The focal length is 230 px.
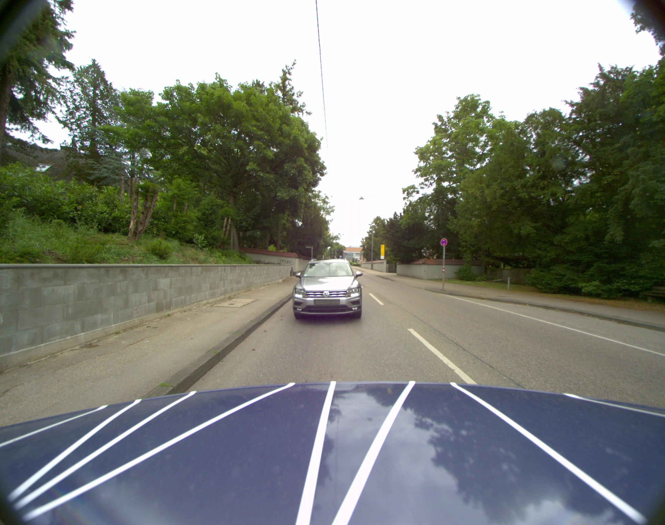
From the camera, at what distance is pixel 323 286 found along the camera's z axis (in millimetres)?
6070

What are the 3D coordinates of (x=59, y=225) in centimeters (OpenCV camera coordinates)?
(-753, -109, 642)

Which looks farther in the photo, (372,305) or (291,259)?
(291,259)

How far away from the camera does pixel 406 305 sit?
874cm

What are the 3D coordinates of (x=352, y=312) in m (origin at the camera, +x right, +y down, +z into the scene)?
(0.47, 1.18, 5.80)

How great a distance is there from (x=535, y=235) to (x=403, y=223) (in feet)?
39.6

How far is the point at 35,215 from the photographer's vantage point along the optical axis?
5.93m

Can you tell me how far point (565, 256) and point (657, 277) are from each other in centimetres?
290

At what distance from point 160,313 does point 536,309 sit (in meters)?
12.3

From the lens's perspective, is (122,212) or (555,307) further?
(555,307)

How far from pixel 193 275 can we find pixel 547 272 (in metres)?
16.9

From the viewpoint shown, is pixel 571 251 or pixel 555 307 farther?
pixel 571 251

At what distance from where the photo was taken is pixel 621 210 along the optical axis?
9461 millimetres

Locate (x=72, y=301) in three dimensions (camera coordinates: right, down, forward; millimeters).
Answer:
(-3894, 547, 3488)

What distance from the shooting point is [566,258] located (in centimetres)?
1276

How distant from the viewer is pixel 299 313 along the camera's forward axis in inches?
222

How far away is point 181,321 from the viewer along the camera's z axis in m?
5.69

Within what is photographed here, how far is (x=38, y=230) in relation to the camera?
18.0 ft

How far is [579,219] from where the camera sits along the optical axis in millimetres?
13526

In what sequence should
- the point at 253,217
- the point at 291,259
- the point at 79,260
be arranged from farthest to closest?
1. the point at 291,259
2. the point at 253,217
3. the point at 79,260

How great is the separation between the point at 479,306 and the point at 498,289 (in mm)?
7259

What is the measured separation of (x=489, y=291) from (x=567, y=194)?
20.3 ft

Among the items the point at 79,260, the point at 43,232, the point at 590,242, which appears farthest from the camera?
the point at 590,242
